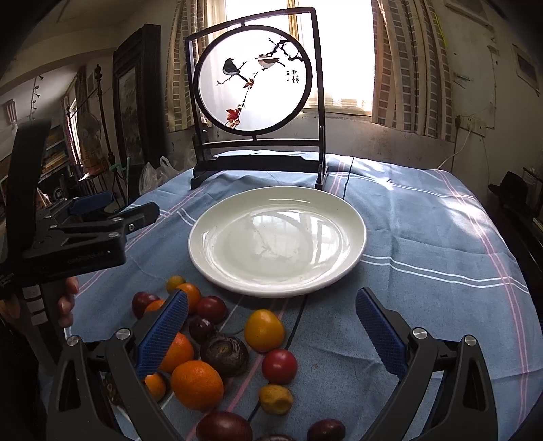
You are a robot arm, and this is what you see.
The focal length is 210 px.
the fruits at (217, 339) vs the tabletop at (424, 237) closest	fruits
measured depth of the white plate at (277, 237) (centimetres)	32
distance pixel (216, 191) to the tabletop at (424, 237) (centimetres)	44
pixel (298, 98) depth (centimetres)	41
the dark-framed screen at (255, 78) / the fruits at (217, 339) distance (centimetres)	51
